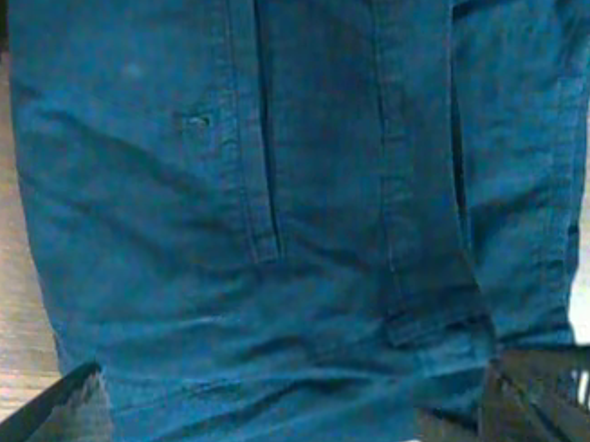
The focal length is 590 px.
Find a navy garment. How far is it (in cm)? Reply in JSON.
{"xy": [264, 130], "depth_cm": 27.2}
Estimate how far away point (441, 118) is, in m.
0.296
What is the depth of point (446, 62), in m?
0.291
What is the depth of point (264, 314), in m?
0.263
